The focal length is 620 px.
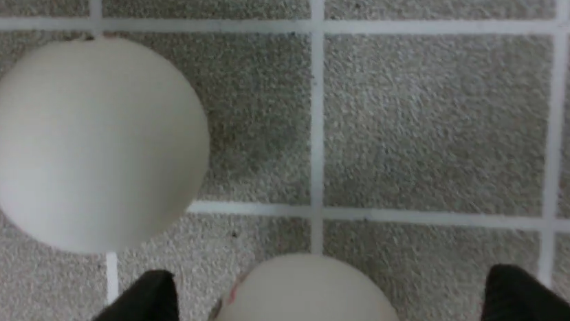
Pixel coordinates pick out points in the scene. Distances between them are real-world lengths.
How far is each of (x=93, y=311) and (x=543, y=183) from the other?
4.30 inches

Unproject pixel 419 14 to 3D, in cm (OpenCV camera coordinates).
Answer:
(2.8, -3.0, 12.8)

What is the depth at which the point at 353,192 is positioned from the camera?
0.452 ft

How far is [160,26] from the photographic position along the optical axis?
0.455 feet

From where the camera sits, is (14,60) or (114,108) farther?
(14,60)

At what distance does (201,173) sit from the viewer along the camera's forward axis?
12.1cm

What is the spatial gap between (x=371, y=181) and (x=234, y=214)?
3.2cm

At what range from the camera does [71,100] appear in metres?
0.105

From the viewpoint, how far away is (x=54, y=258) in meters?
0.155

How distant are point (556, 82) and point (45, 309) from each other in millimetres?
130

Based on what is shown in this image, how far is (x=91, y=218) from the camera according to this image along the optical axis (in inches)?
4.31

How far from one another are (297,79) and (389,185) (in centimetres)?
3.1

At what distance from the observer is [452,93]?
13.0cm

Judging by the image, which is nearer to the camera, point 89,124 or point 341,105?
point 89,124

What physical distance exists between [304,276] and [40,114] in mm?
54

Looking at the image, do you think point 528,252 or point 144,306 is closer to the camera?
point 144,306

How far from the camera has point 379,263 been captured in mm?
140

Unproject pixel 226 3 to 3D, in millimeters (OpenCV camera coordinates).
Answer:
(-13, -34, 135)

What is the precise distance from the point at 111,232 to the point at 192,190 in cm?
1.7

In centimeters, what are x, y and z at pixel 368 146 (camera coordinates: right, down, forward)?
(1.8, -0.3, 13.5)

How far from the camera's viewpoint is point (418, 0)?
0.418ft
